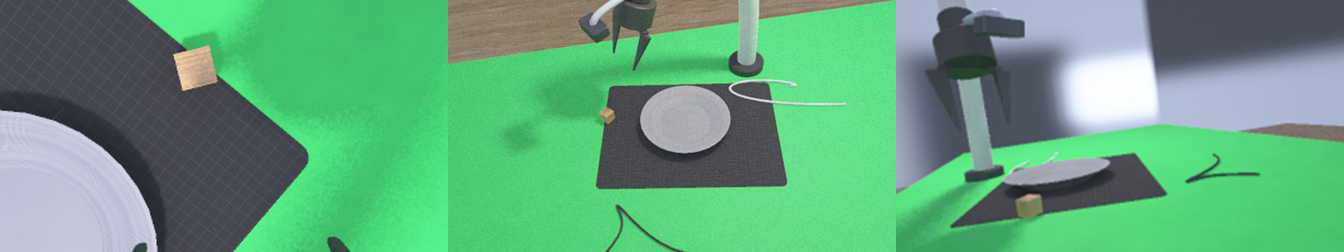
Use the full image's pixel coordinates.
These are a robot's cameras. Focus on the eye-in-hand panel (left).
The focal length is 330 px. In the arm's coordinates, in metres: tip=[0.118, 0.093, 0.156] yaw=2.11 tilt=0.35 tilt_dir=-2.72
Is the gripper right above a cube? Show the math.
Cube: at (196, 68)
Spot straight below the gripper: (216, 167)
Gap right in the picture ≈ -0.013 m
Gap up in the picture ≈ 0.073 m
Picture right, in the arm's axes = (cos(yaw), sin(yaw)) = (cos(2.11), sin(2.11)) = (-0.513, 0.858)
Picture up, in the arm's axes = (-sin(yaw), cos(yaw)) = (-0.858, -0.513)
Move = gap right · picture right + gap up · picture up = -0.013 · (-0.513, 0.858) + 0.073 · (-0.858, -0.513) = (-0.056, -0.049) m
Goal = tip + move = (0.118, 0.093) + (-0.056, -0.049) = (0.062, 0.044) m
Length of the move = √((-0.056)² + (-0.049)²) = 0.074 m
Lined up (within 0.02 m)? 0.074 ≥ 0.02, so no
